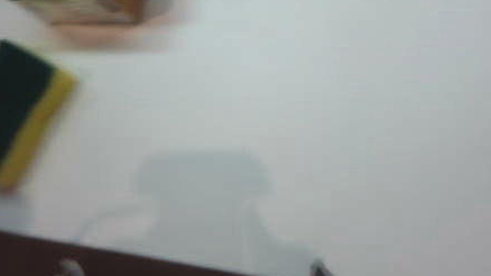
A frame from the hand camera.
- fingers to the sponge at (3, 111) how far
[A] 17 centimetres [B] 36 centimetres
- B
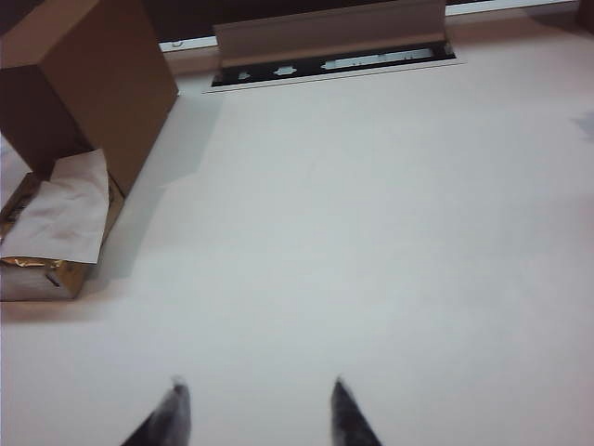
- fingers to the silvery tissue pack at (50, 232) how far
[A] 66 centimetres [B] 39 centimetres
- B
